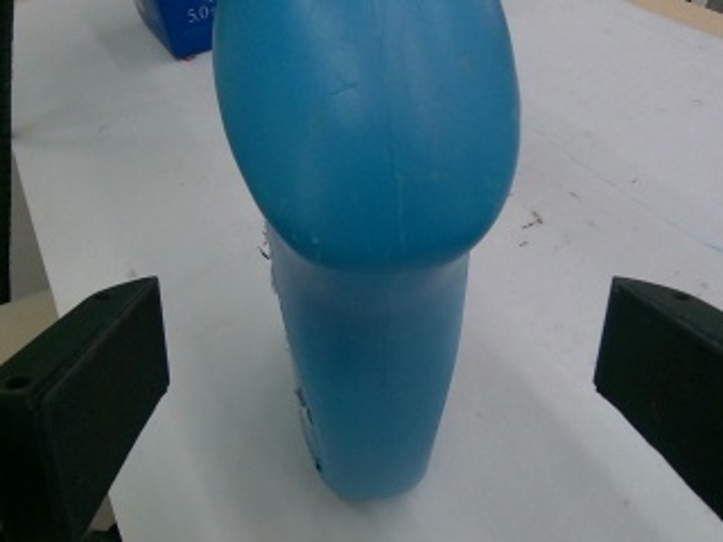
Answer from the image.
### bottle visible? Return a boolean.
True

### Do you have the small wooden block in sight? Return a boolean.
False

